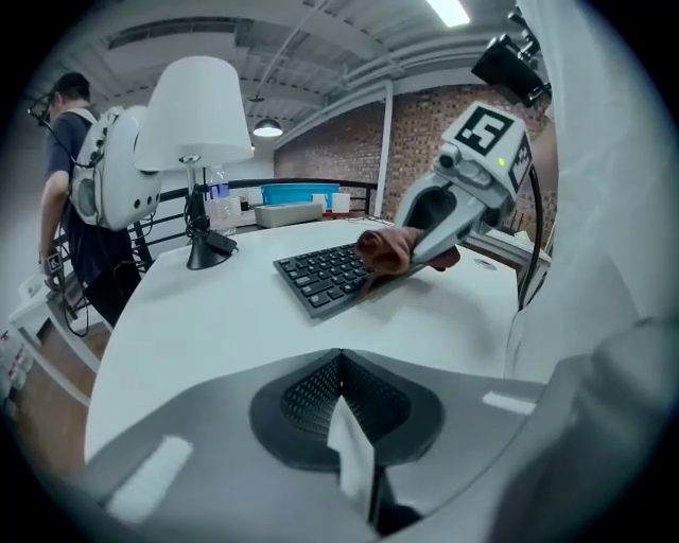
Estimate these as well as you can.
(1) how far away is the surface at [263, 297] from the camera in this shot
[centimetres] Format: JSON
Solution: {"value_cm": 19.5}
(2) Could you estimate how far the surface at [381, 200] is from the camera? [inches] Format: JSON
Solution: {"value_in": 89.5}
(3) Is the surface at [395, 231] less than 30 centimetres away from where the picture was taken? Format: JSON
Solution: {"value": true}
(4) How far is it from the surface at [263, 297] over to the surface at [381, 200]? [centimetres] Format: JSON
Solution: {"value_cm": 246.6}
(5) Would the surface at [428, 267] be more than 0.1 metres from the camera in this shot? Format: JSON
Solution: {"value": true}
